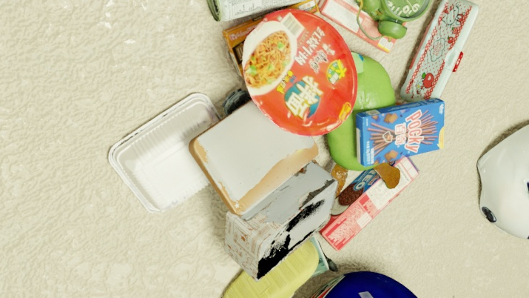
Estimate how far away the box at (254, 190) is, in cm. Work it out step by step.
Edges: (221, 120), (303, 242)
True size ≈ 22.6 cm
Apparent size = √((303 − 221)² + (242 − 120)²) = 147 px
Focal length ≈ 680 px
Distance from the camera = focal length × true size / apparent size = 680 × 22.6 / 147 = 104.5 cm
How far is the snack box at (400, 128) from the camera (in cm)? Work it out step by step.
Edges: (356, 140), (444, 124)
True size ≈ 14.6 cm
Apparent size = √((444 − 356)² + (140 − 124)²) = 89 px
Distance from the camera = focal length × true size / apparent size = 680 × 14.6 / 89 = 111.6 cm
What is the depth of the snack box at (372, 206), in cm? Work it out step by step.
Edges: (323, 238), (407, 157)
True size ≈ 21.0 cm
Apparent size = √((407 − 323)² + (238 − 157)²) = 117 px
Distance from the camera = focal length × true size / apparent size = 680 × 21.0 / 117 = 122.1 cm
